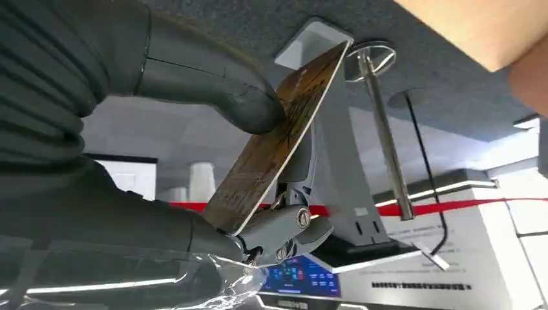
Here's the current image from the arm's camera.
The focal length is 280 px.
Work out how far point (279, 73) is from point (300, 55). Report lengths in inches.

7.5

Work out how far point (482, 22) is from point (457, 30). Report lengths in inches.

1.0

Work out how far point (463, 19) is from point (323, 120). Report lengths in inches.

31.8

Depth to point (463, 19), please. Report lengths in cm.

30.2

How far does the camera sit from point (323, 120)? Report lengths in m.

1.108

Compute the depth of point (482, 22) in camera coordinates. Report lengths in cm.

31.0

